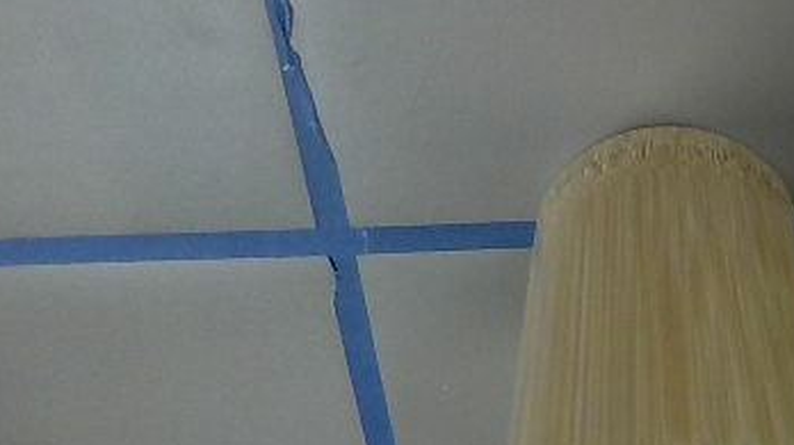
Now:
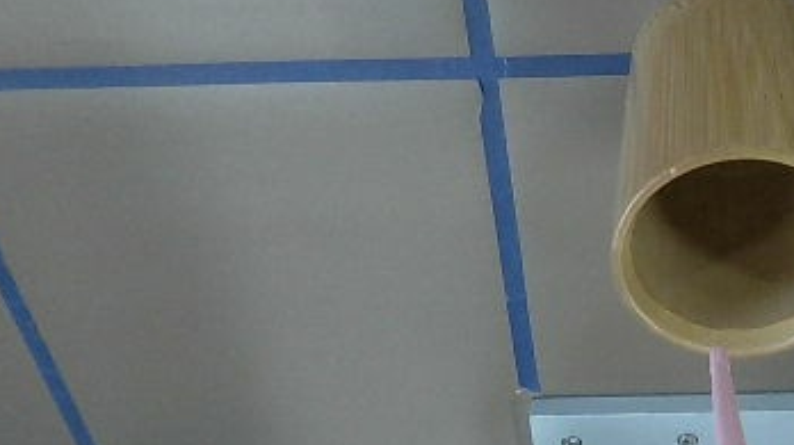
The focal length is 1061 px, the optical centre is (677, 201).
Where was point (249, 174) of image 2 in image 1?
[26, 378]
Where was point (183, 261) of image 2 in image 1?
out of view
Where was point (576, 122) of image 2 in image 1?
[464, 306]
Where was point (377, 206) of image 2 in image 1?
[203, 412]
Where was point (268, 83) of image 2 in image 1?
[39, 265]
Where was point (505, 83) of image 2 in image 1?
[365, 260]
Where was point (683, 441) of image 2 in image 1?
out of view
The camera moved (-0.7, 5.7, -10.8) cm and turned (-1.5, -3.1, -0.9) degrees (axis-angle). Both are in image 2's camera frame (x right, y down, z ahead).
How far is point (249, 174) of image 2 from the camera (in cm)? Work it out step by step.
In image 1: (26, 378)
Lens distortion: small
With the camera's turn undone = (26, 378) rotated by (1.5, 3.1, 0.9) degrees = (102, 335)
Disparity in y = 335 − 174 = 161 px
Pixels from centre = 335 − 201 = 134 px
Depth = (focal length × move down − pixels from centre × move ahead) ÷ disparity = (1061 × 5.7 − 134 × (-10.8)) ÷ 161 = (6047.7 − (-1447.2)) ÷ 161 = 7494.9 ÷ 161 = 46.6 cm
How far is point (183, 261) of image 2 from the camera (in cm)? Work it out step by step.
In image 1: out of view, so can't triangulate
Depth ≈ 49.5 cm
